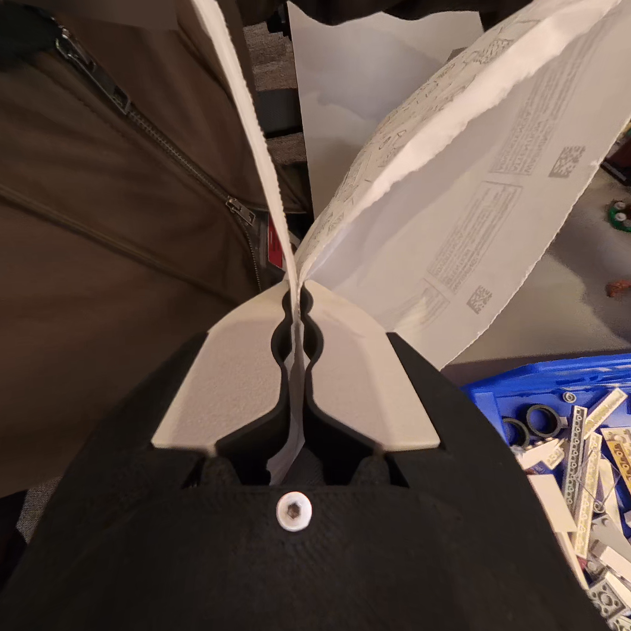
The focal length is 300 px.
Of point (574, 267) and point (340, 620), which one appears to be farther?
point (574, 267)

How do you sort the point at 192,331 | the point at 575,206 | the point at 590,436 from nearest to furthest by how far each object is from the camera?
the point at 192,331
the point at 590,436
the point at 575,206

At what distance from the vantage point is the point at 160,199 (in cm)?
15.2

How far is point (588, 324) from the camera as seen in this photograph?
26.0 cm

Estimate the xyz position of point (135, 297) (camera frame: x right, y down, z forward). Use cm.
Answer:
(-8.9, -0.9, 14.2)

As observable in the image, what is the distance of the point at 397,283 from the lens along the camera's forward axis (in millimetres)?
153

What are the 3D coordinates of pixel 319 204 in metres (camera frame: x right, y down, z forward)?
(0.002, -0.120, 0.318)

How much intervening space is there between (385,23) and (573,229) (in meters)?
0.353

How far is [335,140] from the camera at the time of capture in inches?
13.41

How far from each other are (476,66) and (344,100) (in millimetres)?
321

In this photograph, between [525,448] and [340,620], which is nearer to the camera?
[340,620]

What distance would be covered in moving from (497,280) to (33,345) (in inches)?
7.69

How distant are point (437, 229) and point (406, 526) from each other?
0.127m

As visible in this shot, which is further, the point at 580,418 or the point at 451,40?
the point at 451,40

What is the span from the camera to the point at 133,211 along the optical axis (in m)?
0.138

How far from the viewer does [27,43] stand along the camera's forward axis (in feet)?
0.315

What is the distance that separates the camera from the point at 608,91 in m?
0.104

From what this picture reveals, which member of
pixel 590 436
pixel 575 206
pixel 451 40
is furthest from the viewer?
pixel 451 40

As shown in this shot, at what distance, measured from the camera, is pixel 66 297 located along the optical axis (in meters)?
0.121

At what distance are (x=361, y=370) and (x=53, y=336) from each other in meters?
0.125

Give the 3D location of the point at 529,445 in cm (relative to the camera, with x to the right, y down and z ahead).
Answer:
(15.7, 9.6, 23.6)

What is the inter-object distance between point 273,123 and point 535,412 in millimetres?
490

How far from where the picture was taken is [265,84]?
1.454m
